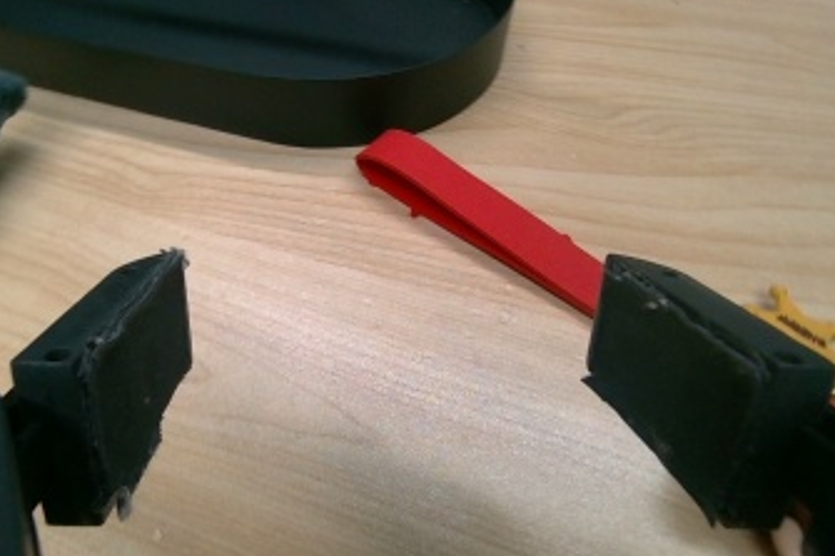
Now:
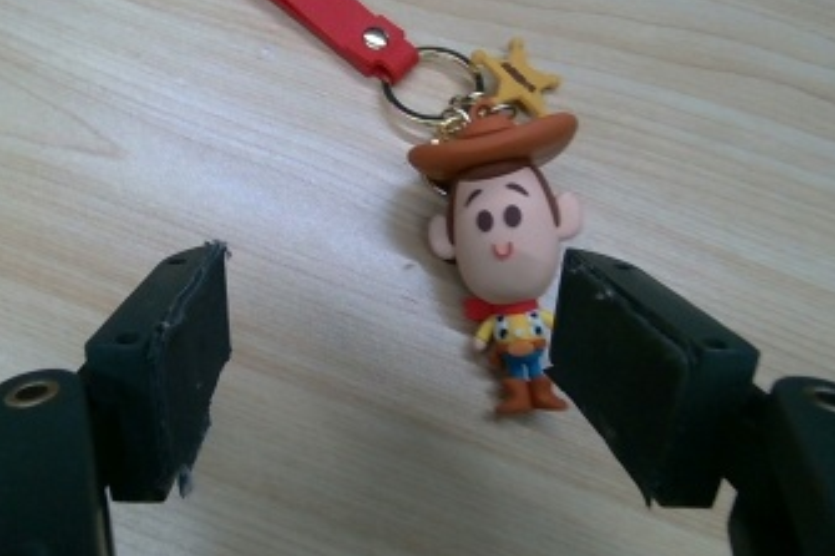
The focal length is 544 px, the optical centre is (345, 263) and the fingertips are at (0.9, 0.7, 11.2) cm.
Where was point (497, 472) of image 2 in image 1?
out of view
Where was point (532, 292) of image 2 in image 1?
out of view
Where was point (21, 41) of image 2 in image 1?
[262, 318]
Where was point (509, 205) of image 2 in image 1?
out of view
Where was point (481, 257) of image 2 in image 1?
out of view
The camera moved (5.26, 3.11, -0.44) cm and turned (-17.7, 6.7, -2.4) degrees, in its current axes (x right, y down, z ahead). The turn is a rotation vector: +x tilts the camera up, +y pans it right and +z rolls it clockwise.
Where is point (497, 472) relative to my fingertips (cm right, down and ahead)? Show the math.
In image 1: out of view, so can't triangulate
Depth by eye ≈ 12.8 cm
Right of the camera = (x - centre x) · depth / focal length = (497 - 345) · 12.8 / 544 = 3.6 cm
Down from the camera = (y - centre y) · depth / focal length = (472 - 263) · 12.8 / 544 = 4.9 cm
Offset = (right, down, depth) - fingertips = (3.6, 4.9, 12.8) - (0.9, 0.7, 11.2) = (2.7, 4.2, 1.6) cm
Would closing now pinch that exact spot? no
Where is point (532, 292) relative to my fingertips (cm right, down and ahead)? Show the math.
In image 1: out of view, so can't triangulate
Depth by eye ≈ 12.6 cm
Right of the camera = (x - centre x) · depth / focal length = (532 - 345) · 12.6 / 544 = 4.3 cm
Down from the camera = (y - centre y) · depth / focal length = (292 - 263) · 12.6 / 544 = 0.7 cm
Offset = (right, down, depth) - fingertips = (4.3, 0.7, 12.6) - (0.9, 0.7, 11.2) = (3.4, 0.0, 1.4) cm
Would closing now pinch that exact spot? maybe
